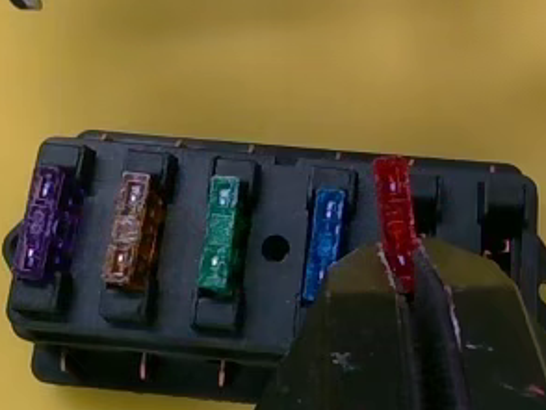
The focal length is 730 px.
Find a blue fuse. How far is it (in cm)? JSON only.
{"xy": [325, 240], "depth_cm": 12.3}
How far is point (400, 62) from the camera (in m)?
0.16
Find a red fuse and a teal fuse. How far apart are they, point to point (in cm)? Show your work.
Red fuse: pixel (392, 171), depth ≈ 10.6 cm
Teal fuse: pixel (218, 279), depth ≈ 12.1 cm
Difference in the image plane ≈ 3.3 cm
Depth difference = 12.1 - 10.6 = 1.5 cm
Straight-line distance = √(difference in the image plane² + depth difference²) = √(3.3² + 1.5²) = 3.6 cm
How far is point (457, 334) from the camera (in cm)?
7.0
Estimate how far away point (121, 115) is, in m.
0.15
